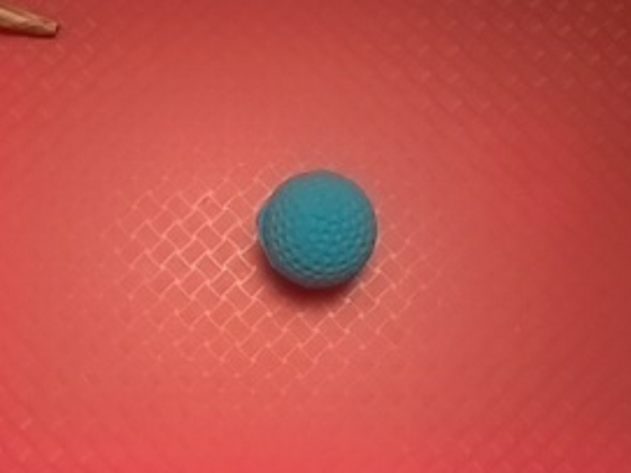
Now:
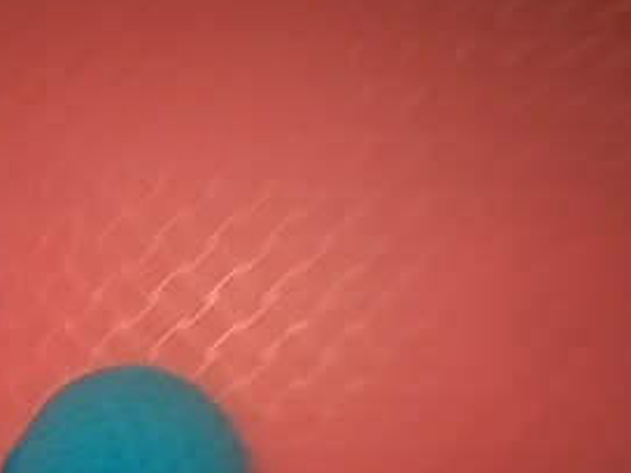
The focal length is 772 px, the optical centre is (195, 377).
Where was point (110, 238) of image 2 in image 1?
[292, 118]
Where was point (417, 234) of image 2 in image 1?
[459, 117]
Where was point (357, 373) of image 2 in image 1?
[428, 190]
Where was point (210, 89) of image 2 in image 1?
[344, 41]
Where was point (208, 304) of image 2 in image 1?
[346, 153]
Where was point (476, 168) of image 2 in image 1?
[490, 83]
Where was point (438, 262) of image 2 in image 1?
[471, 132]
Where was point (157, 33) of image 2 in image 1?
[314, 11]
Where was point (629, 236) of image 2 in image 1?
[576, 119]
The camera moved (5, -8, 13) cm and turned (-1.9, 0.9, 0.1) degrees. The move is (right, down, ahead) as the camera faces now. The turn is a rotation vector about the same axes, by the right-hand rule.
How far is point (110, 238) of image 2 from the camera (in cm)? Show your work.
In image 1: (292, 118)
Lens distortion: small
With the camera's turn undone = (292, 118) rotated by (1.9, -0.9, -0.1) degrees = (280, 90)
Shift in x = 280 - 110 = 170 px
Pixels from centre = 280 - 195 = 85 px
Depth = (focal length · move right - pixels from centre · move ahead) / shift = (772 · 5 - 85 · 13) / 170 = (3860 - 1105) / 170 = 2755 / 170 = 16.2 cm
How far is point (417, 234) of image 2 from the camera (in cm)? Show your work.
In image 1: (459, 117)
Lens distortion: small
With the camera's turn undone = (459, 117) rotated by (1.9, -0.9, -0.1) degrees = (448, 89)
Shift in y = 89 - 234 = -145 px
Pixels from centre = 89 - 377 = -288 px
Depth = (focal length · move down - pixels from centre · move ahead) / shift = (772 · (-8) - (-288) · 13) / (-145) = (-6176 - (-3744)) / (-145) = -2432 / (-145) = 16.8 cm
